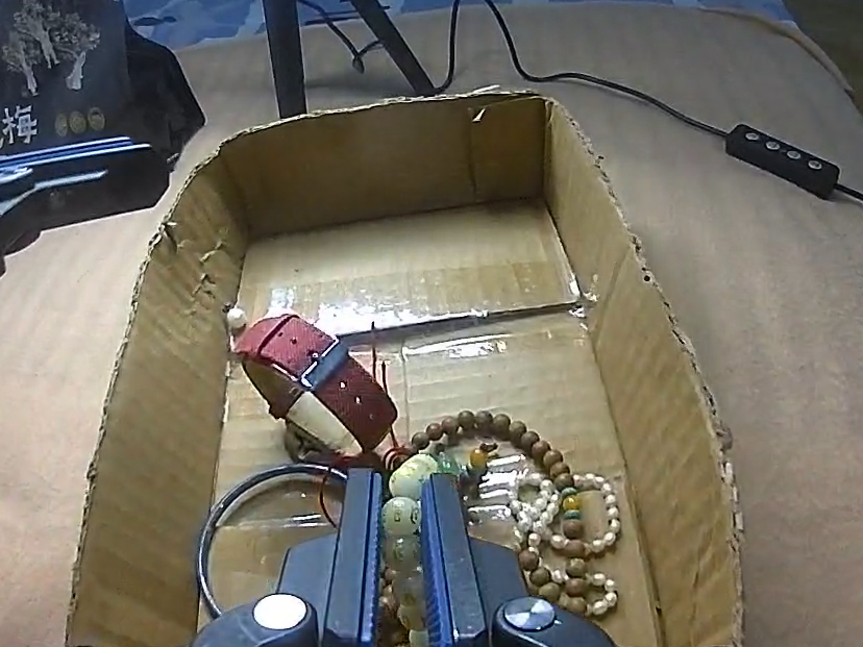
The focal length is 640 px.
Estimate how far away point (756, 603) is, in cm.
17.4
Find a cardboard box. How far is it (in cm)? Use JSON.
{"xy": [462, 237], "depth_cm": 30.6}
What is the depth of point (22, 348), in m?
0.321
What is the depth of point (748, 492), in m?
0.200
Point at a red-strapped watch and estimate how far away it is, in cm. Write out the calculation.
Position in the image: (293, 364)
Endpoints: (257, 321), (370, 449)
Span in pixels = sqrt((370 - 257)^2 + (449 - 321)^2) = 171 px
True span: about 5.8 cm
Distance from the camera = focal length * true span / span in pixels = 640 * 5.8 / 171 = 21.7 cm
